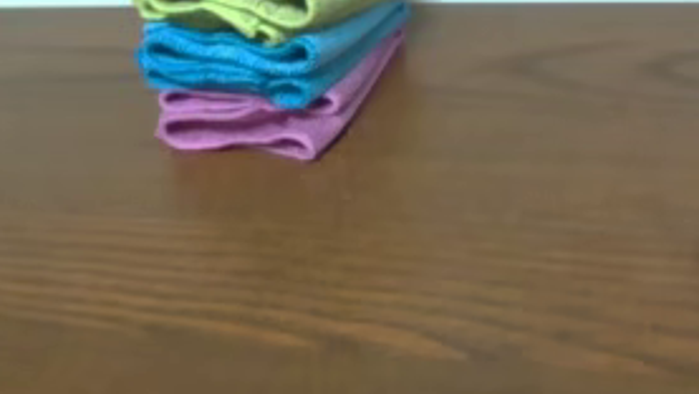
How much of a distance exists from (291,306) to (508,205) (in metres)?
0.121

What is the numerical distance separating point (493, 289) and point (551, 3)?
1.027 ft

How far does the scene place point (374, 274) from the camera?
1.218 ft

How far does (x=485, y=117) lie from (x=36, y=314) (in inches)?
10.34

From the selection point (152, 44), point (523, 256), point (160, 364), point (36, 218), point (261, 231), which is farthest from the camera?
point (152, 44)

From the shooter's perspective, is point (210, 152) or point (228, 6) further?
point (210, 152)

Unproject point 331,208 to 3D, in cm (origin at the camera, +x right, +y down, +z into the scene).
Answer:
(-0.9, 0.6, 41.6)

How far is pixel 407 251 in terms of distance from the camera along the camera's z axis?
383mm

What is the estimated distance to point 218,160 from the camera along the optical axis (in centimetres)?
46.6

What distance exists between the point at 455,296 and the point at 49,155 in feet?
0.879

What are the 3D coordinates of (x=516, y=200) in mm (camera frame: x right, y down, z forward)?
(83, 2, 407)

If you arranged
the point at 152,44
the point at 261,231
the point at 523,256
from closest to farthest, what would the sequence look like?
the point at 523,256
the point at 261,231
the point at 152,44

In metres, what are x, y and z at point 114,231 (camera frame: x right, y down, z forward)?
(-0.119, 0.018, 0.418)

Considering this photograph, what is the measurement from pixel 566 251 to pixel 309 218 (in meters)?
0.126

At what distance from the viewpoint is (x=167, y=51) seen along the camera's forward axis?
466 mm

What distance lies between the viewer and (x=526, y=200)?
40.6 cm

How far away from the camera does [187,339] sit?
0.347 m

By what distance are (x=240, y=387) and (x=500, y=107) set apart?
9.65 inches

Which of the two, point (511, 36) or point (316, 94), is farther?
point (511, 36)

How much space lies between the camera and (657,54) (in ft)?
1.705

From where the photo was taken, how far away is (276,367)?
0.329 metres

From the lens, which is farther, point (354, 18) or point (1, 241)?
point (354, 18)

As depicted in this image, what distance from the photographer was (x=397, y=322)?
34.3cm
